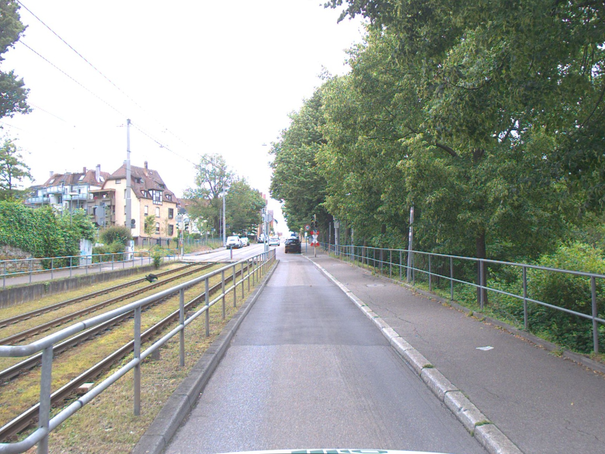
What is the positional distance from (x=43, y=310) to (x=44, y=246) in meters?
11.7

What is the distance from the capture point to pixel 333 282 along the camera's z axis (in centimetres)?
2155

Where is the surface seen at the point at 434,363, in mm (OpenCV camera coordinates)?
(1501, 1477, 6929)

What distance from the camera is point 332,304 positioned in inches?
551

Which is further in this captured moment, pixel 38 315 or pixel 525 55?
pixel 38 315

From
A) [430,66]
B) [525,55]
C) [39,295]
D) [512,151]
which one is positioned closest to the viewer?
[525,55]

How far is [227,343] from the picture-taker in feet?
27.3

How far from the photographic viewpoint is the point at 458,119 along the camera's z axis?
6441mm

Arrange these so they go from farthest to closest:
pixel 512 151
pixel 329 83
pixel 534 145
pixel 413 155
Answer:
pixel 329 83
pixel 413 155
pixel 512 151
pixel 534 145

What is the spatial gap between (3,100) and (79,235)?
33.9 m

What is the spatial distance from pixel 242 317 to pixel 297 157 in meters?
32.0

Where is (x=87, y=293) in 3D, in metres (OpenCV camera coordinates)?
(-9.12, 2.70, 26.04)

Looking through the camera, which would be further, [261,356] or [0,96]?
[261,356]

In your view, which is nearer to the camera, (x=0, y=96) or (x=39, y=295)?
(x=0, y=96)

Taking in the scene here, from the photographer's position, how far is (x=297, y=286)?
63.9 ft

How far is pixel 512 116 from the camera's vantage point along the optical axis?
8556mm

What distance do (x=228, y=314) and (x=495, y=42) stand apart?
7621 mm

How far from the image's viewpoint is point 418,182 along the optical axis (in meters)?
12.0

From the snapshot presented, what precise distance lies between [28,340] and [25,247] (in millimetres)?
15063

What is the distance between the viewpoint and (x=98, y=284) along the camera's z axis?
2946 centimetres

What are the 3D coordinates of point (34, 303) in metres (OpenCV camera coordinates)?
(-9.58, 2.60, 21.91)

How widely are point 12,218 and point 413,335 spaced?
23.6 meters

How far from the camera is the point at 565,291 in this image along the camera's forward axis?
50.0 ft
